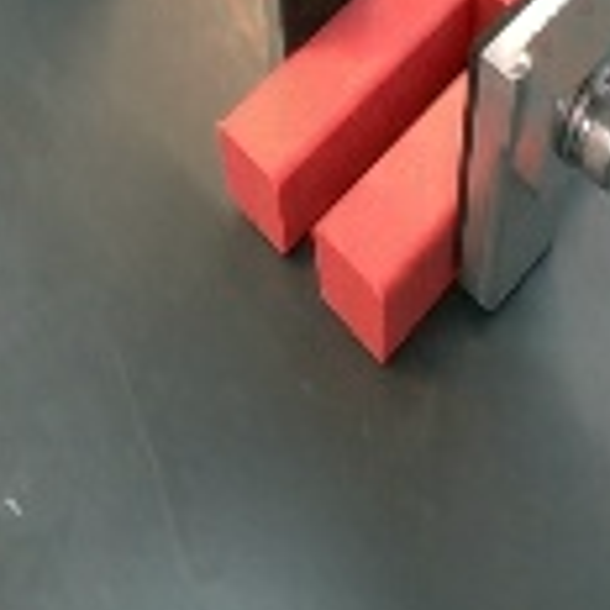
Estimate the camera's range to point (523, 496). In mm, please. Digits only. 123
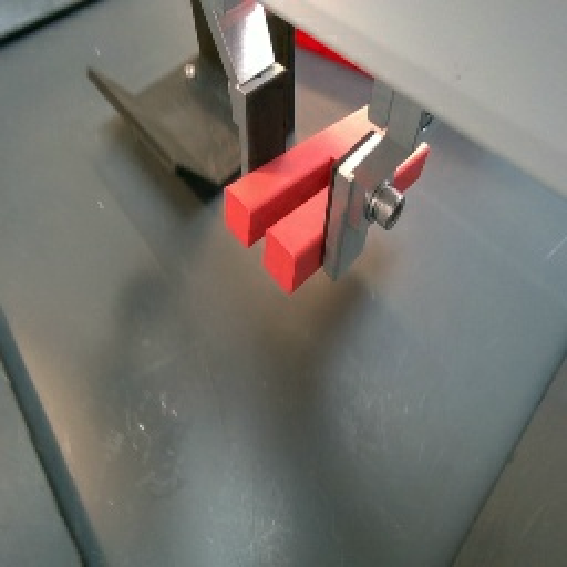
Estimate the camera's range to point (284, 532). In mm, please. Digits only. 153
